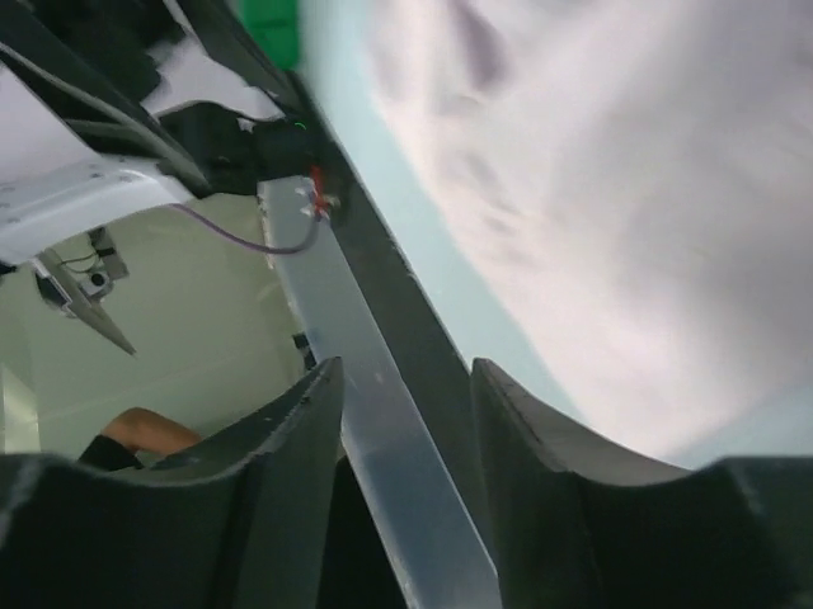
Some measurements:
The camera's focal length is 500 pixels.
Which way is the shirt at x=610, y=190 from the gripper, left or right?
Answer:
Right.
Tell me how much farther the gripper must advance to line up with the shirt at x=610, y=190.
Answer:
61 mm.
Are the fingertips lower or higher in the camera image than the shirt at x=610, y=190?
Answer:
Lower.
